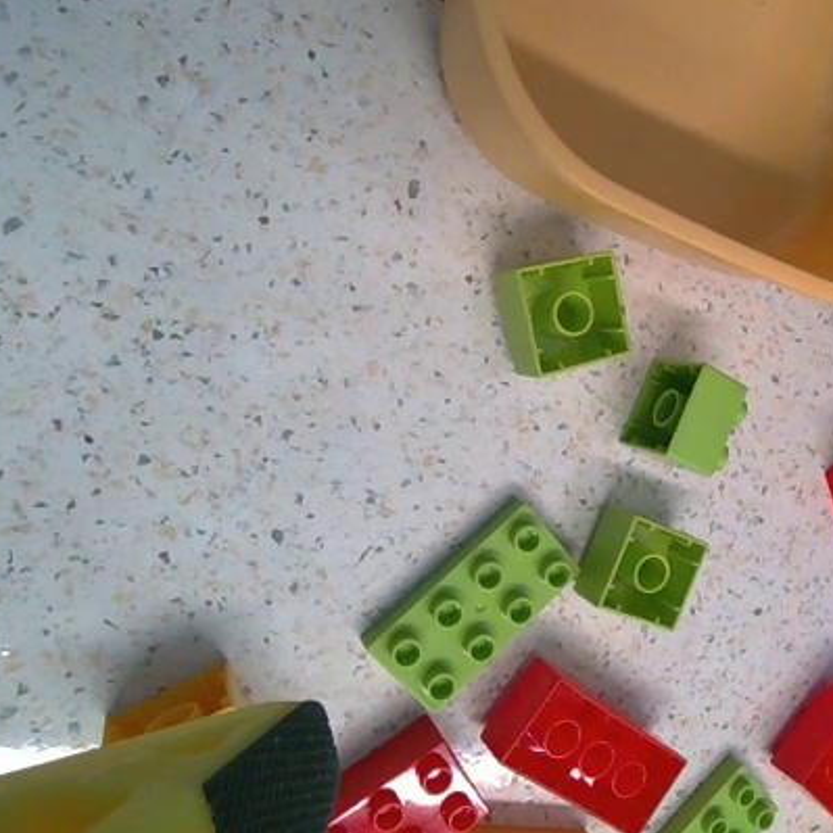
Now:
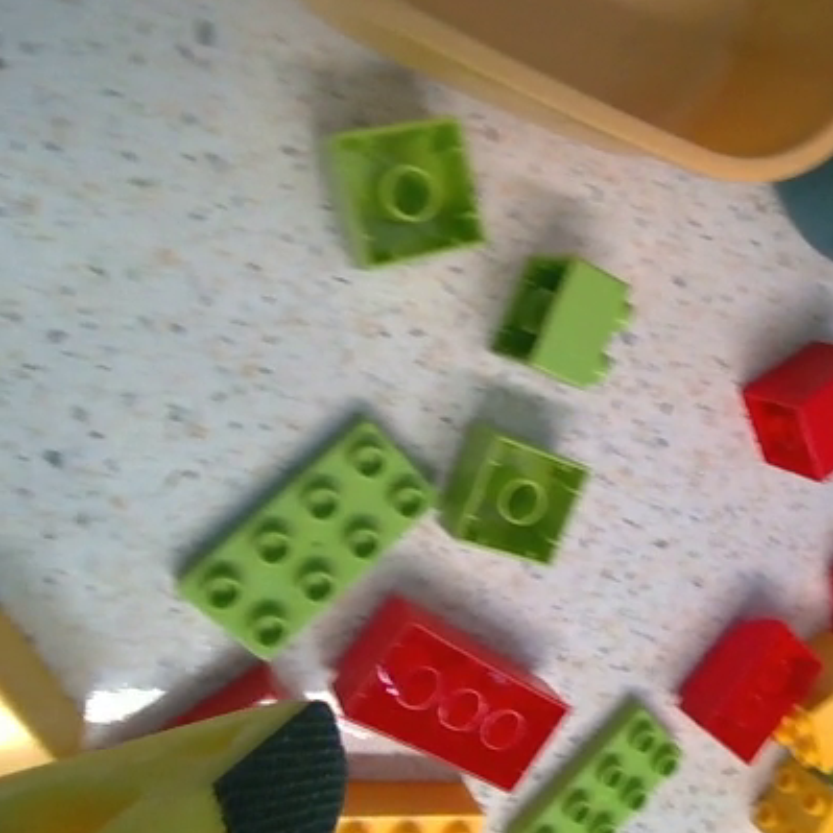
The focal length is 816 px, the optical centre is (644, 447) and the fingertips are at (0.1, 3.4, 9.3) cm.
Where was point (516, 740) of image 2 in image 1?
[640, 789]
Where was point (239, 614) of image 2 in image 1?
[416, 672]
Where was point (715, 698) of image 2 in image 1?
[805, 755]
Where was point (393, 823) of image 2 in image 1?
out of view
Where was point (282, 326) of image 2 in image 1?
[457, 423]
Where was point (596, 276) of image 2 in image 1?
[719, 379]
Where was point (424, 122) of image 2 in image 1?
[587, 255]
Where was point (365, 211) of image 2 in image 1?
[536, 328]
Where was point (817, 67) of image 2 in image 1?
out of view
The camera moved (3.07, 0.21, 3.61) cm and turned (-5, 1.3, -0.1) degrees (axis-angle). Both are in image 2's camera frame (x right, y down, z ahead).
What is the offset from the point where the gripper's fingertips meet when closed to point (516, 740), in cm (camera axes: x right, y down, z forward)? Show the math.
In image 1: (640, 789)
Lens distortion: small
Corrected for the turn = (640, 789) rotated by (5, -1.3, 0.1) degrees = (621, 708)
Parallax in x = 621 - 516 = 105 px
Pixels from centre = 621 - 644 = -23 px
Depth = (focal length * move right - pixels from centre * move ahead) / parallax = (816 * 3.07 - (-23) * 3.61) / 105 = (2505.12 - (-83.03)) / 105 = 2588.15 / 105 = 24.6 cm
Right of the camera = (x - centre x) * depth / focal length = (516 - 644) * 24.6 / 816 = -3.9 cm
Down from the camera = (y - centre y) * depth / focal length = (740 - 447) * 24.6 / 816 = 8.8 cm
From the fingertips = (right, down, depth) - fingertips = (-3.9, 8.8, 24.6) - (0.1, 3.4, 9.3) = (-4.0, 5.4, 15.3) cm
Would the fingertips close on that exact spot? no
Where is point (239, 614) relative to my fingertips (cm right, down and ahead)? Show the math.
In image 1: (416, 672)
Lens distortion: small
Corrected for the turn = (416, 672) rotated by (5, -1.3, 0.1) degrees = (400, 598)
Parallax in x = 400 - 239 = 161 px
Pixels from centre = 400 - 644 = -244 px
Depth = (focal length * move right - pixels from centre * move ahead) / parallax = (816 * 3.07 - (-244) * 3.61) / 161 = (2505.12 - (-880.84)) / 161 = 3385.96 / 161 = 21.0 cm
Right of the camera: about -10.5 cm
Down from the camera: about 4.4 cm
From the fingertips = (right, down, depth) - fingertips = (-10.5, 4.4, 21.0) - (0.1, 3.4, 9.3) = (-10.6, 1.0, 11.7) cm
Would the fingertips close on that exact spot? no
